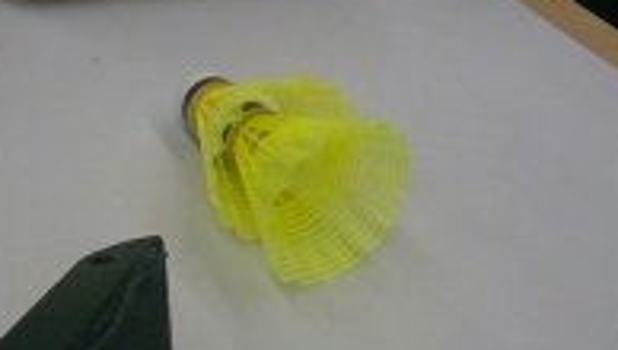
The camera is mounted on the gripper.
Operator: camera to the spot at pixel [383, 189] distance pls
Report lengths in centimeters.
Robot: 26.4 centimeters
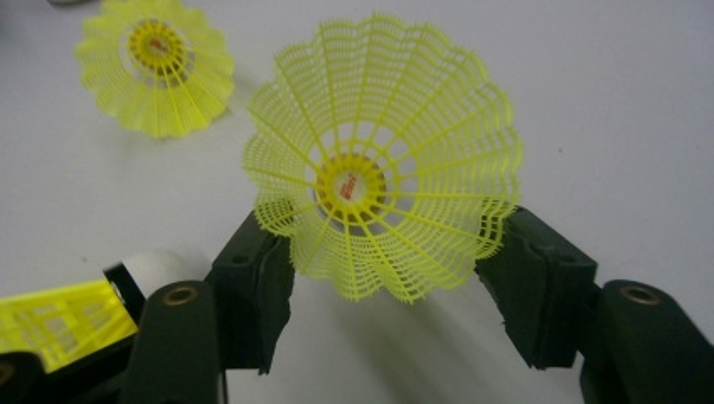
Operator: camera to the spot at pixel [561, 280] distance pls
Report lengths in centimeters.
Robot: 6.7 centimeters
